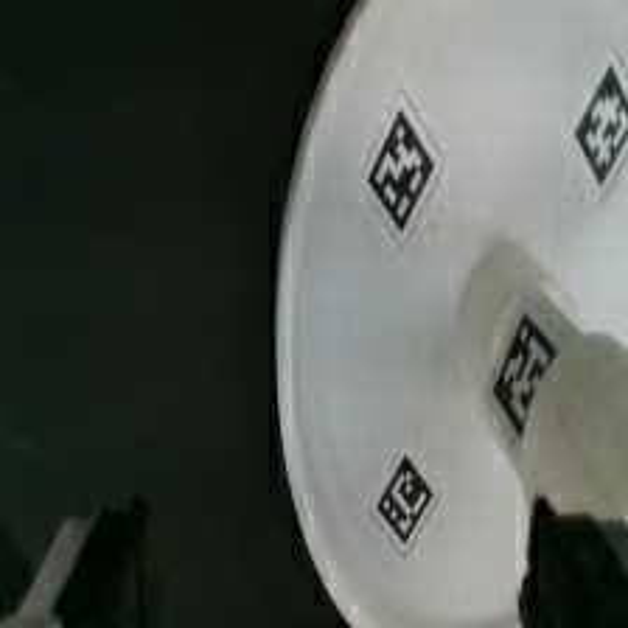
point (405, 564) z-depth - 221 mm
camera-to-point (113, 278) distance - 178 mm
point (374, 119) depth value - 174 mm
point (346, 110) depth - 172 mm
